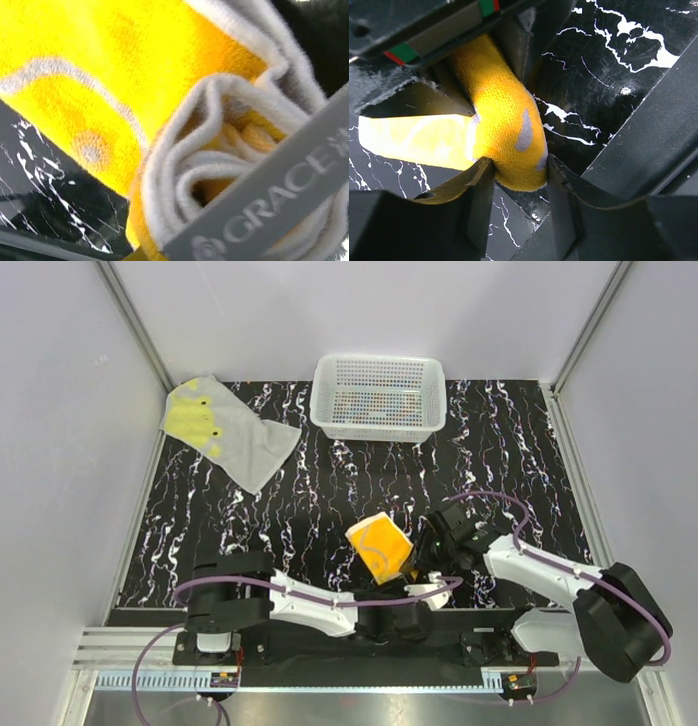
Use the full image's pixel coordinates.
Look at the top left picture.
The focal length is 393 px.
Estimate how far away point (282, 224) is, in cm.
9.0
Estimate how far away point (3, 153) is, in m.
0.264
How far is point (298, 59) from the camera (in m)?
0.114
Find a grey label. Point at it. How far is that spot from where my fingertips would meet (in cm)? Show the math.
Where the fingertips would meet: at (214, 231), depth ≈ 14.9 cm
Grey label: at (314, 167), depth ≈ 8.8 cm
Ahead = object depth - fingertip depth = 8.8 - 14.9 = -6.1 cm
Right of the fingertips ≈ 2.3 cm
Down from the fingertips ≈ -2.2 cm
Distance = sqrt(ahead^2 + right^2 + down^2) = sqrt((-6.1)^2 + 2.3^2 + (-2.2)^2) = 6.9 cm
